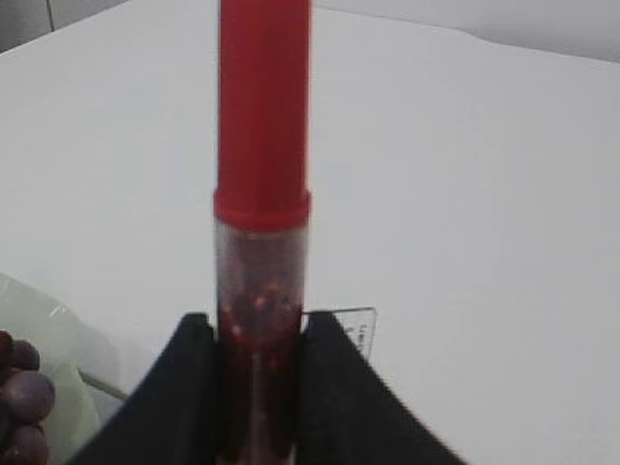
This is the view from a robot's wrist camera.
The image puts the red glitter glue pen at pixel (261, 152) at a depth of 9.0 centimetres.
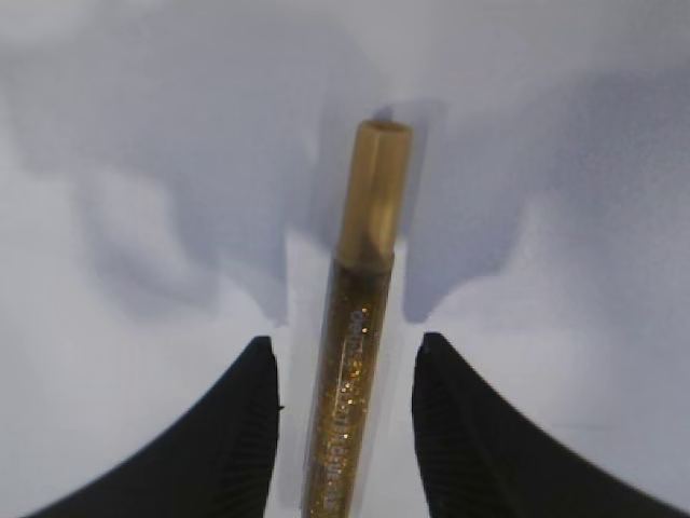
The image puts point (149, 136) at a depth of 12.2 centimetres.
